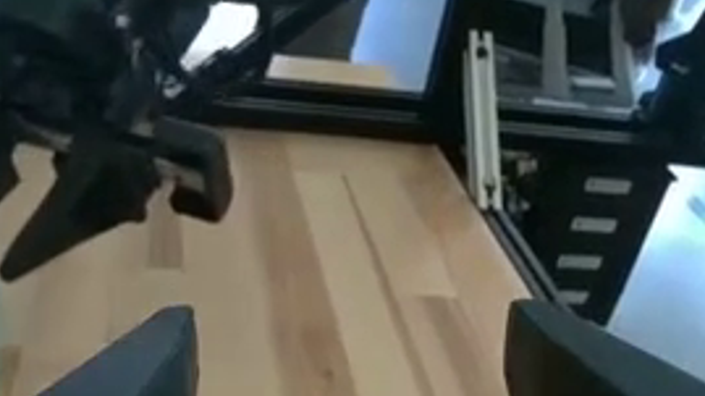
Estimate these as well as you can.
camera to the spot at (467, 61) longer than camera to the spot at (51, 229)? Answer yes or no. Yes.
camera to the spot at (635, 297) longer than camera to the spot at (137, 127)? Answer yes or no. Yes.
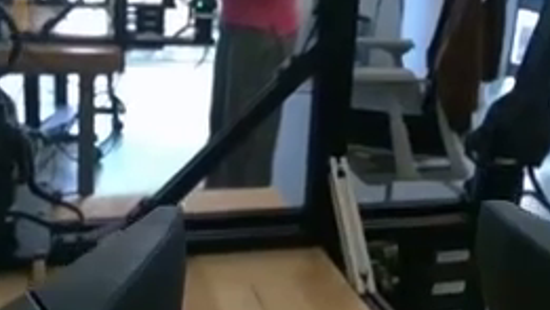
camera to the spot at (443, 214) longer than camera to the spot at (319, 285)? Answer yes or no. Yes.
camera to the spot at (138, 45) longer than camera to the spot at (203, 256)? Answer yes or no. Yes.
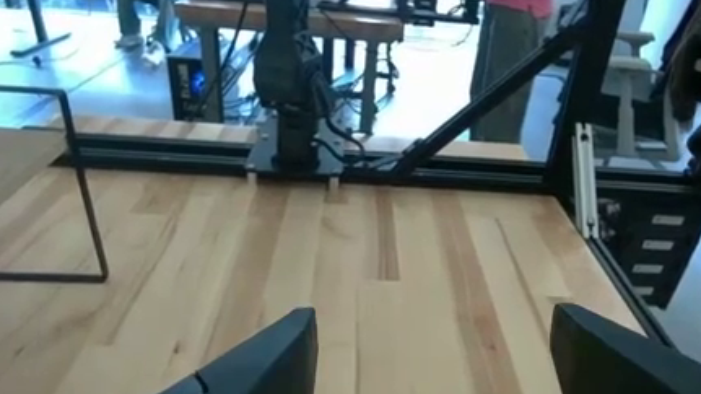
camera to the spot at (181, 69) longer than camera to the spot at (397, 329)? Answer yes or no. Yes.
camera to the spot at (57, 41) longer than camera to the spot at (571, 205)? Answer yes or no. Yes.
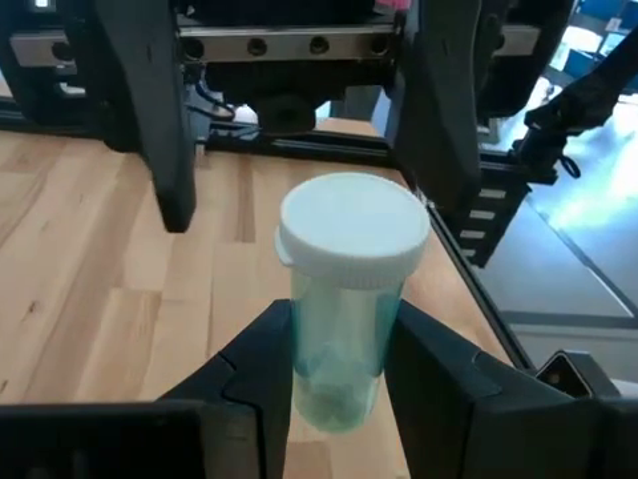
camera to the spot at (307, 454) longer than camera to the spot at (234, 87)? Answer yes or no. Yes.
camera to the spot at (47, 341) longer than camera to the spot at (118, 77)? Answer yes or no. Yes.
